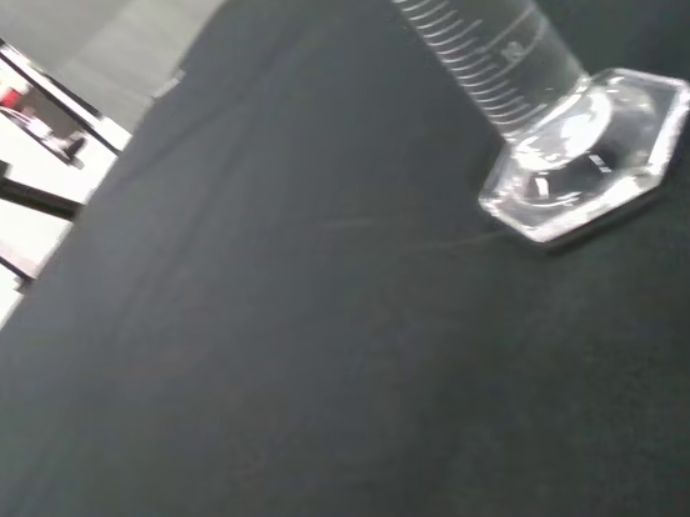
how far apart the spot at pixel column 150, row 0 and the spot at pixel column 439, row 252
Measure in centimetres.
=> They're about 191.8 cm apart.
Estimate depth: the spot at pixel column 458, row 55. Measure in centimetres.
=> Somewhere near 18.8 cm.
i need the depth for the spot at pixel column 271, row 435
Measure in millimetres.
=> It's 238 mm away.
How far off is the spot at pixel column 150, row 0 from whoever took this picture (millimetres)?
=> About 1959 mm.
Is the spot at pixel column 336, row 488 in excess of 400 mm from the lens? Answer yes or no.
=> No.
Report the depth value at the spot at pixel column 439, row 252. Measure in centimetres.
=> That's 23.7 cm.
